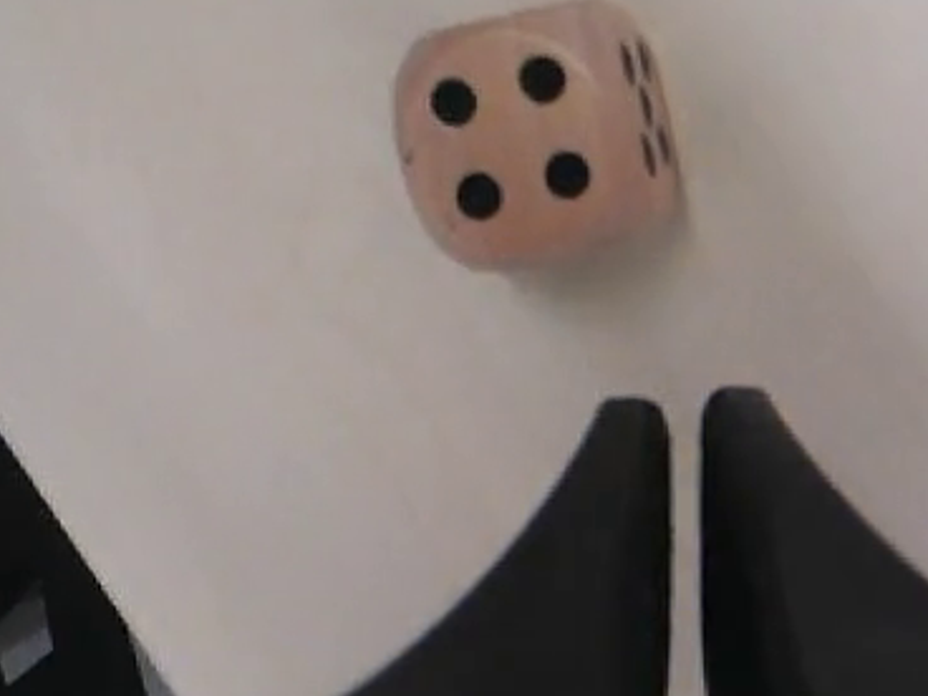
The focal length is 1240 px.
(1) Find the true width of the die located at <538, 134>.
Solution: The real-world width of the die located at <538, 134> is close to 3.6 centimeters.
(2) How far away from the viewer does the die located at <538, 134> sit?
Solution: The distance between the camera and the die located at <538, 134> comes out to 15.5 centimeters.
